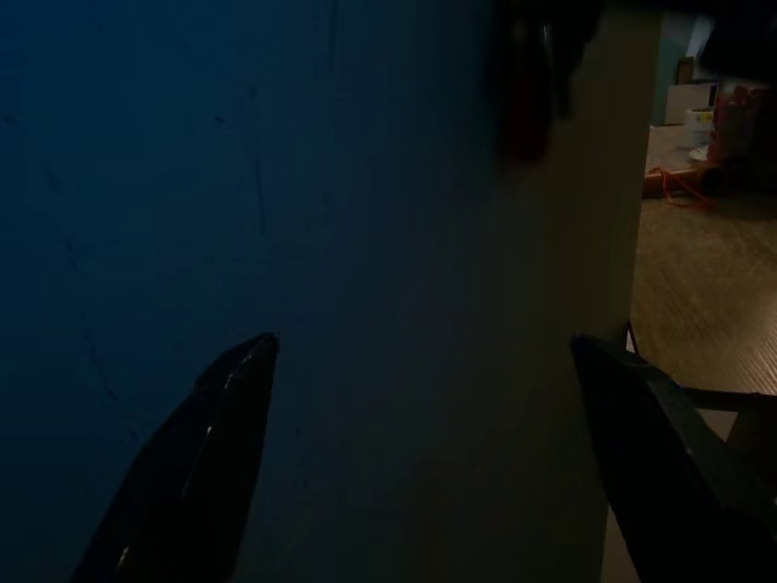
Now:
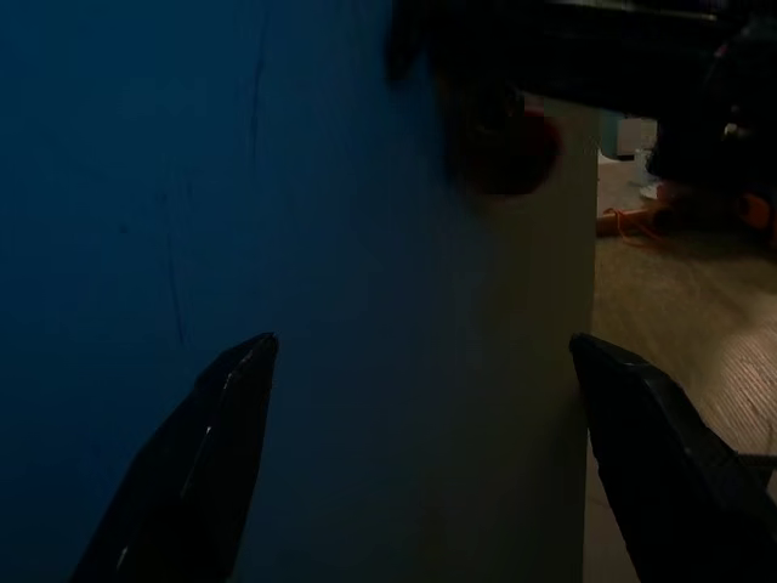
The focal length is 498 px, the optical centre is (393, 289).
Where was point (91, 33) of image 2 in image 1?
out of view
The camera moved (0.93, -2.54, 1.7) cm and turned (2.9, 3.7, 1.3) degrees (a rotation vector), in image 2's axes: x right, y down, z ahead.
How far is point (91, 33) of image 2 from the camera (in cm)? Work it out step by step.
In image 1: out of view, so can't triangulate
Estimated depth ≈ 10.9 cm
